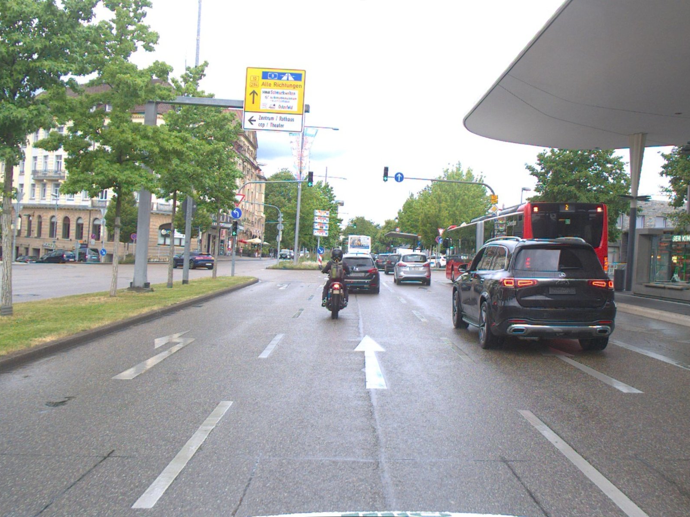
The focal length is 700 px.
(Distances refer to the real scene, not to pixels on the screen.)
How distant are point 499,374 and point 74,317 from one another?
8938 mm

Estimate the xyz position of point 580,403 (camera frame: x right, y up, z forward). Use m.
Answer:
(2.52, -1.48, 7.38)

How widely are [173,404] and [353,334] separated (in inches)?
259

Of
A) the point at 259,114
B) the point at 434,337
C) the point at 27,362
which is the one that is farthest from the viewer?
the point at 259,114

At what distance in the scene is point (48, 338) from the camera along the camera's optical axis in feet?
35.6

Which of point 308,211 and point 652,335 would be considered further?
point 308,211

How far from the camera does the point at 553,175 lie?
177ft

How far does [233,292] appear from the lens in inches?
1000

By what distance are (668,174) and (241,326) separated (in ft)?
142

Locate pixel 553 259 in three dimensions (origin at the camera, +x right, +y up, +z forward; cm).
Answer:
(316, -2, 1046)

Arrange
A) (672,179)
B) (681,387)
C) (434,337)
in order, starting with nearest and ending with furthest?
(681,387) < (434,337) < (672,179)

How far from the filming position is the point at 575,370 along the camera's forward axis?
381 inches

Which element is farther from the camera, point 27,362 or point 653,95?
point 653,95

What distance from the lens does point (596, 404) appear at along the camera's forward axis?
740cm

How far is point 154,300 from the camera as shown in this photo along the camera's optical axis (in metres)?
19.3

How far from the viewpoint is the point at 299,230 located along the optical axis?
62.5 meters

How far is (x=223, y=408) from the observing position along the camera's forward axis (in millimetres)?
6933

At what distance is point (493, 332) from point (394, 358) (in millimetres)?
1816

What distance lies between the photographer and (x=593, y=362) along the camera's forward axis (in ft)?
33.3

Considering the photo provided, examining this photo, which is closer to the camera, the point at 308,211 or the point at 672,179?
the point at 672,179

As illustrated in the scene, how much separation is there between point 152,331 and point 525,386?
24.6ft

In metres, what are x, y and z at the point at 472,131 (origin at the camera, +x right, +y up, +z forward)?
(6.72, 6.38, 36.43)

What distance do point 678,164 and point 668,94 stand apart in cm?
2666
